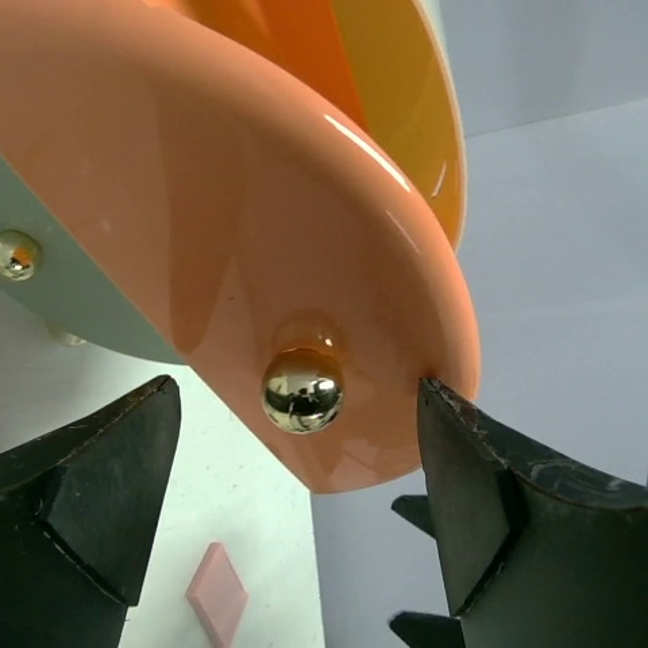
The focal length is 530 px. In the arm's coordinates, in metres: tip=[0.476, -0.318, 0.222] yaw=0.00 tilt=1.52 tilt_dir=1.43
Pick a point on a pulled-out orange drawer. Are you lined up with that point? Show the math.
Pulled-out orange drawer: pixel (300, 230)
Going straight down, the gripper lands at: (296, 388)
Gap right in the image: about -0.047 m
Gap up in the image: about 0.014 m
Image right, in the arm's axes = (cos(yaw), sin(yaw)) = (cos(0.00), sin(0.00)) = (1.000, 0.000)
Image up, in the arm's axes = (-sin(yaw), cos(yaw)) = (0.000, 1.000)
Move = gap right * image right + gap up * image up = -0.047 * (1.000, 0.000) + 0.014 * (0.000, 1.000) = (-0.047, 0.014) m
Goal = tip + move = (0.476, -0.318) + (-0.047, 0.014) = (0.429, -0.304) m
Distance to move = sqrt((-0.047)^2 + 0.014^2) = 0.049 m
Lined up (within 0.02 m)? 0.049 >= 0.02, so no
